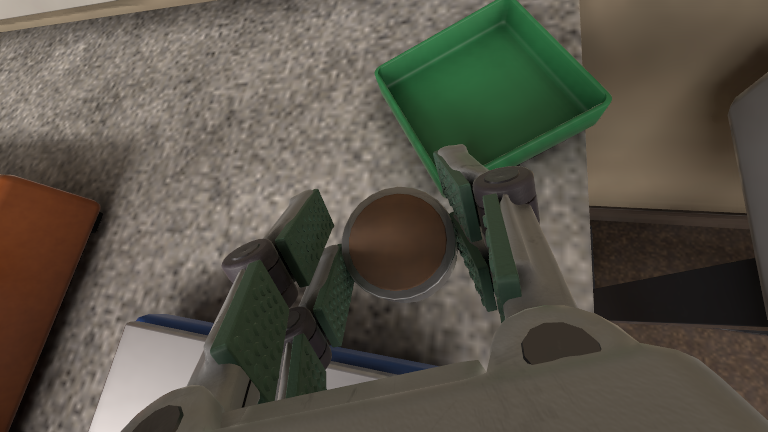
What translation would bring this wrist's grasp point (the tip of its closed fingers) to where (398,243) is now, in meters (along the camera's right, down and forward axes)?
(0.004, 0.004, 0.010)

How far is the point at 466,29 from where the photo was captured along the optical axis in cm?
28.4

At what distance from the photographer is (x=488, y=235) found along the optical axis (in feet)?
0.210

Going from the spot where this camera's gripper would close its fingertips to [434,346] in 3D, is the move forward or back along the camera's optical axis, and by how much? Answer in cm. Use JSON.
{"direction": "forward", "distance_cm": 9.9}

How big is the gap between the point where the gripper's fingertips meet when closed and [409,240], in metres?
0.013

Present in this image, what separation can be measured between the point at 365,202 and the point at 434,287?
5.2 centimetres

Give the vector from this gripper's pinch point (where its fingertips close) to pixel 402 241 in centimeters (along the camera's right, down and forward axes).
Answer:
(0.5, 0.3, 1.0)

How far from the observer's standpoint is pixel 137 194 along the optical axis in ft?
1.138

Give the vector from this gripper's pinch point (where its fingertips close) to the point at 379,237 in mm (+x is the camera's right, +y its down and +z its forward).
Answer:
(-5, 1, 13)

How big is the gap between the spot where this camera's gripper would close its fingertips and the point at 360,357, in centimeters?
11.6

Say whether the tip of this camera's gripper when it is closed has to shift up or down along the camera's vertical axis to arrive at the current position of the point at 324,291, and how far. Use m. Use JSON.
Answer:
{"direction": "down", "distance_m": 0.020}

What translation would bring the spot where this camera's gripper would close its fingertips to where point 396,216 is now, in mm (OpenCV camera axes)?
(3, -8, 15)

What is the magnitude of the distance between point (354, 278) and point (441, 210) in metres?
0.050

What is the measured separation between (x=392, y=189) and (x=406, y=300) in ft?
0.172

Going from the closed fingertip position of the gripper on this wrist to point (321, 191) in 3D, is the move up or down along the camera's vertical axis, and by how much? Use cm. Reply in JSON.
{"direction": "up", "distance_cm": 3.2}

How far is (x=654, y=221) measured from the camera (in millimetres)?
954

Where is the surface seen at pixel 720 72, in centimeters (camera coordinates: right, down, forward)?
(47.3, -20.2, 42.9)

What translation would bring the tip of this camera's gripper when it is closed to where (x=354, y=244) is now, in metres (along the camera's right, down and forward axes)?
(-0.017, 0.005, 0.015)

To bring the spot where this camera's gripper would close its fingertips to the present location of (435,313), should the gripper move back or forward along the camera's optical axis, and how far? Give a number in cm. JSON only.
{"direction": "forward", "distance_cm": 10.6}

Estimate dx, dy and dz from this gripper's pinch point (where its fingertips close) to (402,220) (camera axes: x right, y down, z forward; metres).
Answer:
(0.006, -0.006, 0.013)
